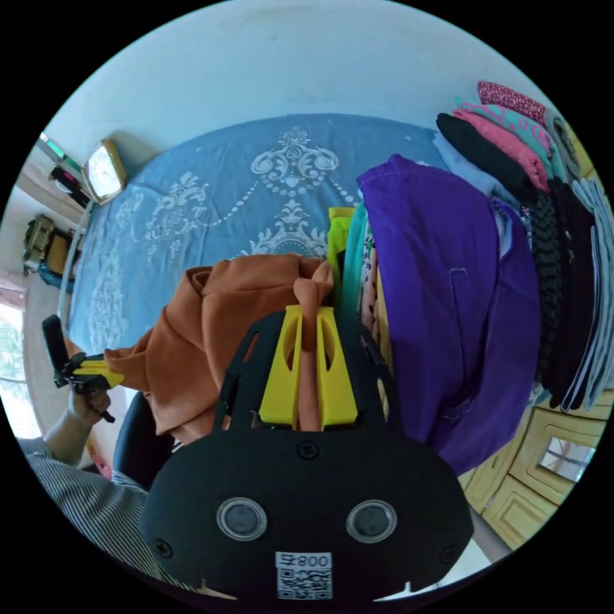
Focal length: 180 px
* **the spot at (x=160, y=262) distance to camera (millimeters):** 467
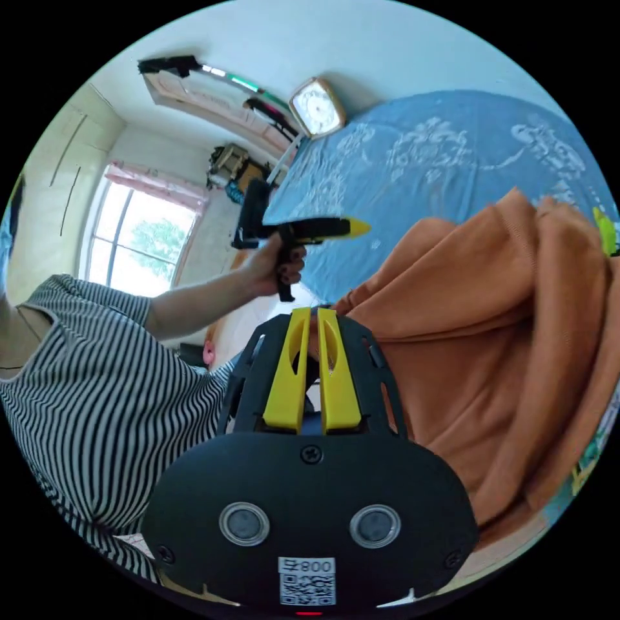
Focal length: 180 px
* **the spot at (x=331, y=212) distance to camera (millimeters):** 642
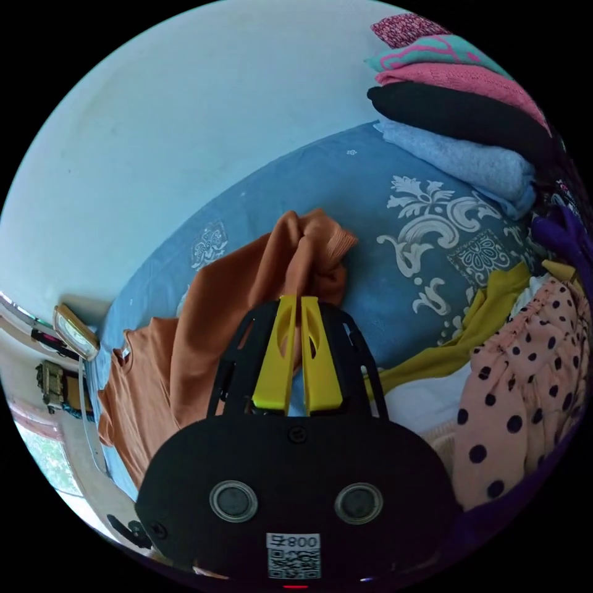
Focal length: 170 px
* **the spot at (x=387, y=344) distance to camera (millimeters):** 204
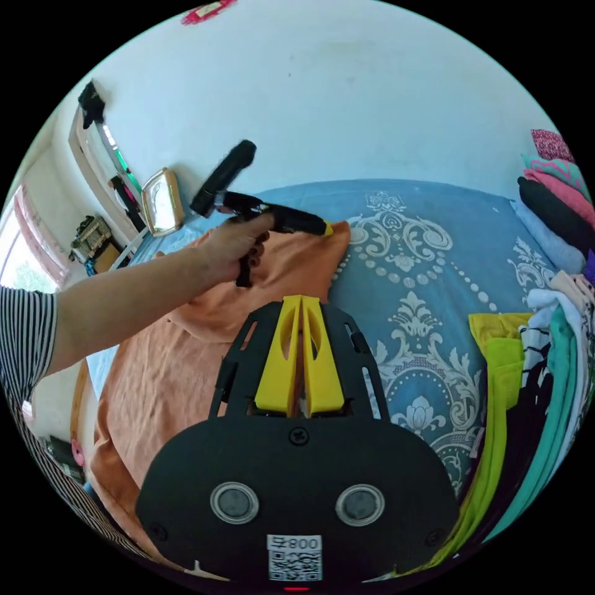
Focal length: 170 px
* **the spot at (x=367, y=158) distance to camera (millimeters):** 523
